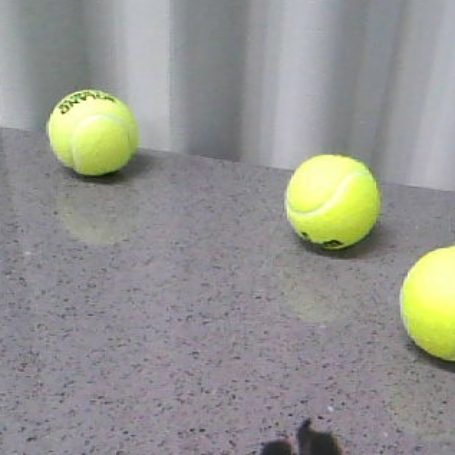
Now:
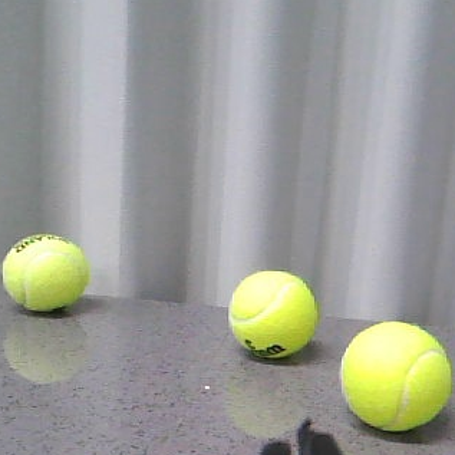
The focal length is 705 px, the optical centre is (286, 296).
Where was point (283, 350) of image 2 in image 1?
[341, 244]
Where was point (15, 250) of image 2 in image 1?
[59, 111]
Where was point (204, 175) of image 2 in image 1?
[262, 15]
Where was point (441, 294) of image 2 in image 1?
out of view
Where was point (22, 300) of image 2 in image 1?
[71, 165]
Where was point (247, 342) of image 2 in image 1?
[304, 234]
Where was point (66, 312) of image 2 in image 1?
[117, 175]
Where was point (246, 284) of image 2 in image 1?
[304, 172]
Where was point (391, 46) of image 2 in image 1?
out of view
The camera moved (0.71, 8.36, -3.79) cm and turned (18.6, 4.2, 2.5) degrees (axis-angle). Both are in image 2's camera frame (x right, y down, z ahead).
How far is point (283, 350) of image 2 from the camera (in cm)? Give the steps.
In image 1: (341, 244)
Lens distortion: small
Without the rotation = (341, 244) rotated by (-18.6, -4.2, -2.5) degrees = (292, 475)
Parallax in y = 475 − 350 = 125 px
Pixels from centre = 475 − 296 = 179 px
Depth = (focal length × move down − pixels from centre × move ahead) ÷ parallax = (705 × 8.36 − 179 × (-3.79)) ÷ 125 = (5893.8 − (-678.41)) ÷ 125 = 6572.21 ÷ 125 = 52.6 cm
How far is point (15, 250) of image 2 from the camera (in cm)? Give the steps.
In image 1: (59, 111)
Lens distortion: small
Without the rotation = (59, 111) rotated by (-18.6, -4.2, -2.5) degrees = (5, 353)
Parallax in y = 353 − 250 = 103 px
Pixels from centre = 353 − 296 = 57 px
Depth = (focal length × move down − pixels from centre × move ahead) ÷ parallax = (705 × 8.36 − 57 × (-3.79)) ÷ 103 = (5893.8 − (-216.03)) ÷ 103 = 6109.83 ÷ 103 = 59.3 cm
